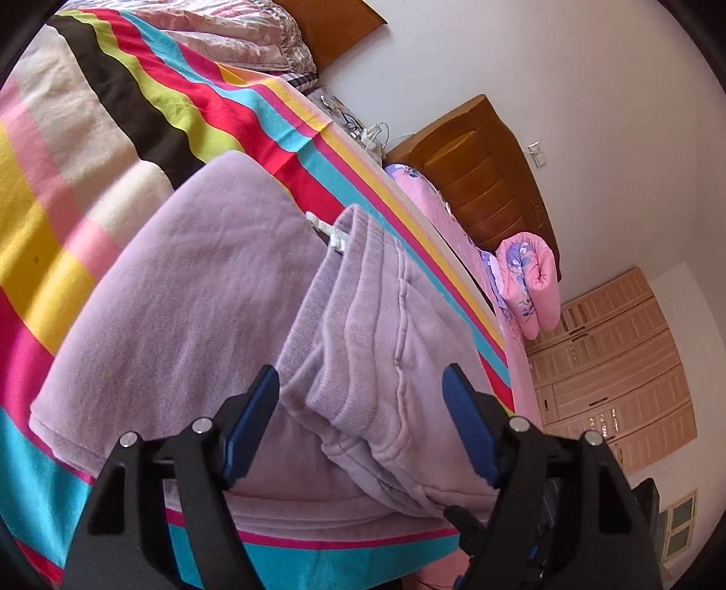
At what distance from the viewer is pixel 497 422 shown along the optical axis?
0.246 feet

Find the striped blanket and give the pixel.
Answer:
(91, 136)

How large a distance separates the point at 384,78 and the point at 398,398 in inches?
62.02

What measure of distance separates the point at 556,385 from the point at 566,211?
5.399 ft

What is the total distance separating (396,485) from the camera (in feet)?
0.48

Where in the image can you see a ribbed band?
(354, 377)

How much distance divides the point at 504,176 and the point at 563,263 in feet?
4.11

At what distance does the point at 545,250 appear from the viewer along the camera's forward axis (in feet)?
4.80

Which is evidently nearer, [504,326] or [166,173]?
[166,173]

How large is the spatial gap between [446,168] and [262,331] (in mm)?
1533

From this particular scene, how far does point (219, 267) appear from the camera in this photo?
5.31 inches

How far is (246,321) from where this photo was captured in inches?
5.43

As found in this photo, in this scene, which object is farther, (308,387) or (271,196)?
(271,196)

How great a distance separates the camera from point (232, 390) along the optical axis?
0.12 metres

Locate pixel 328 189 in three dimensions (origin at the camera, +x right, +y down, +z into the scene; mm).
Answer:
(-38, -127, 307)

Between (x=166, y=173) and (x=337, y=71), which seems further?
(x=337, y=71)

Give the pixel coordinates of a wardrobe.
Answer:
(613, 363)

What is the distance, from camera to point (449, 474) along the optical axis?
0.511 ft

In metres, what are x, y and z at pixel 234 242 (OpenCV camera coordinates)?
(-0.073, -0.033, 0.148)

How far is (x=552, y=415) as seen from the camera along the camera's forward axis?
2.05m
